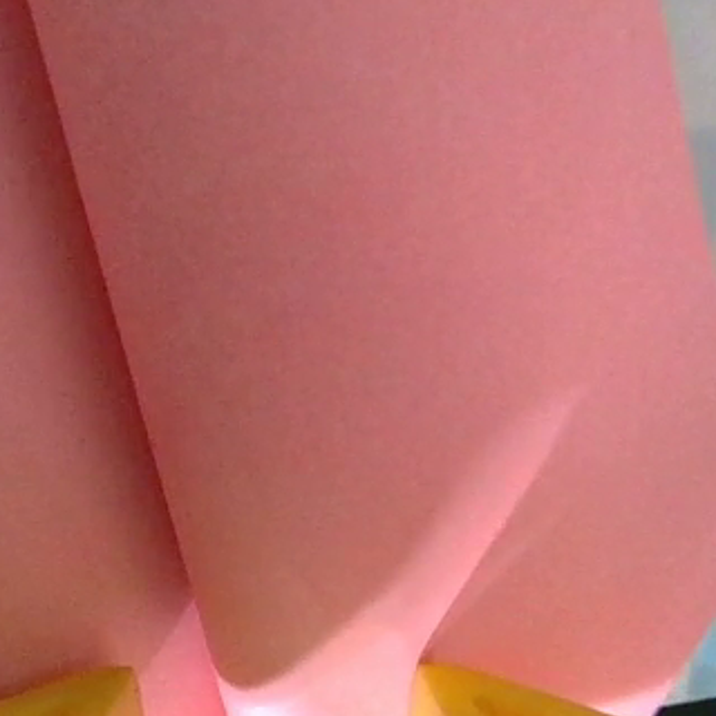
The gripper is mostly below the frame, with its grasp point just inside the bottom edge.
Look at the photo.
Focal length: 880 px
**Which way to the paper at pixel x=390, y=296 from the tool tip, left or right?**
right

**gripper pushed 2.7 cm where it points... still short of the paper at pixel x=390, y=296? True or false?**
False

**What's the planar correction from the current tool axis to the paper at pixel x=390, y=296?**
1.2 cm to the right, 4.1 cm up

